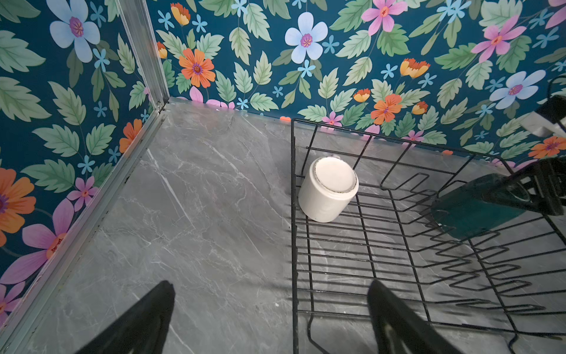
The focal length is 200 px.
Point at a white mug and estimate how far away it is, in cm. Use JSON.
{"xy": [329, 187], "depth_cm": 30.4}
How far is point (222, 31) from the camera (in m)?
0.425
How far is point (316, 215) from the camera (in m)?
0.353
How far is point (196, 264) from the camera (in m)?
0.309
